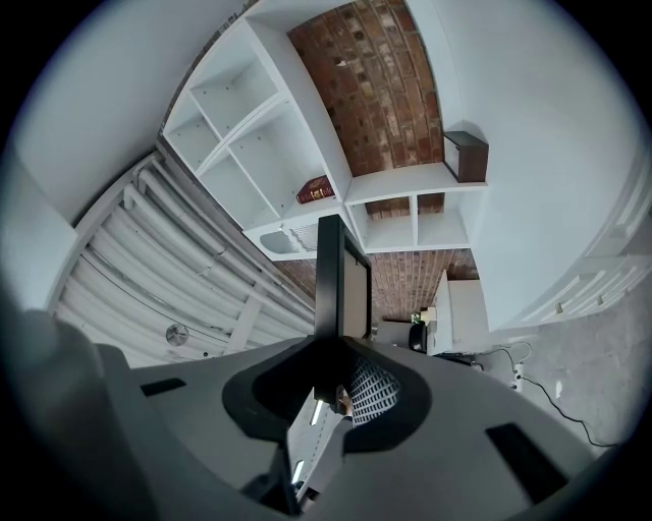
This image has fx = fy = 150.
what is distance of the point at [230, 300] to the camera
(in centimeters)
~164.8 cm.

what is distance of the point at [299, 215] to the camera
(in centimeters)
~64.2 cm.

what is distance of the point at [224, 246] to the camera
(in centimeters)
~127.3 cm.

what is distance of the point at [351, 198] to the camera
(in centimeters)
~54.7 cm.

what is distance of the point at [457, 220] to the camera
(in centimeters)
~58.9 cm.

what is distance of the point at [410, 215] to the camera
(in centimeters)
~77.4 cm.

